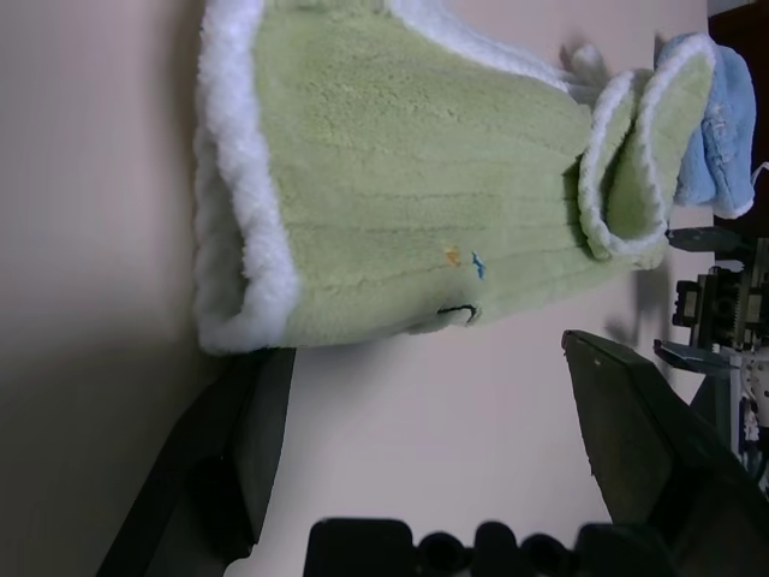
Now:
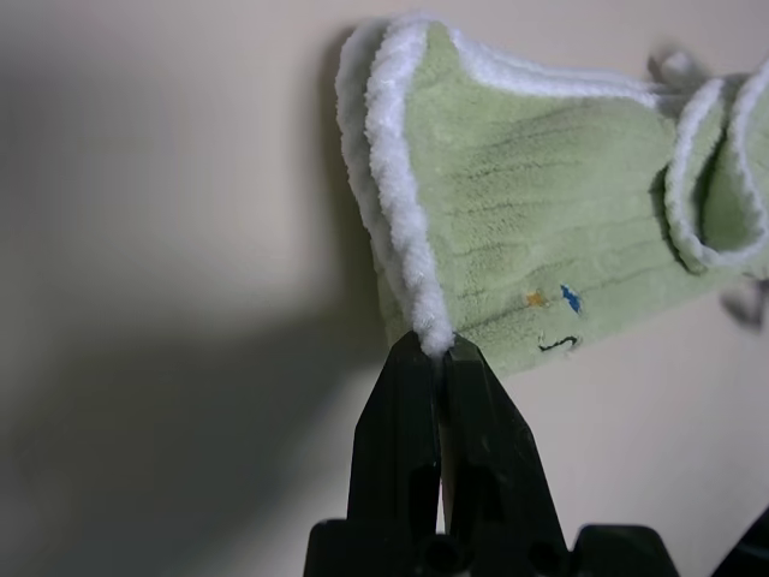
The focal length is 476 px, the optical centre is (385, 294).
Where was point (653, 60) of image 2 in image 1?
[564, 50]
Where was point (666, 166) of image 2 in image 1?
[583, 152]
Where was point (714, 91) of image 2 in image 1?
[626, 82]
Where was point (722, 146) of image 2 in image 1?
[630, 137]
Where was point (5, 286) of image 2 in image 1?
out of view
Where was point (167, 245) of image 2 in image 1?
[8, 216]
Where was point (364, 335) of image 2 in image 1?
hidden
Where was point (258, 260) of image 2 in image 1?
[143, 238]
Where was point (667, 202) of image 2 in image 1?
[581, 188]
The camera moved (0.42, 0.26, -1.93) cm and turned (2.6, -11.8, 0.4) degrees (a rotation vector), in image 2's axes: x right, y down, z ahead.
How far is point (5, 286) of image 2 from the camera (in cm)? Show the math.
Match in image 1: out of view, so can't triangulate
Estimated depth ≈ 10.2 cm
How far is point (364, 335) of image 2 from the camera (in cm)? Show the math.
Match in image 1: hidden, so can't triangulate
Estimated depth ≈ 15.7 cm
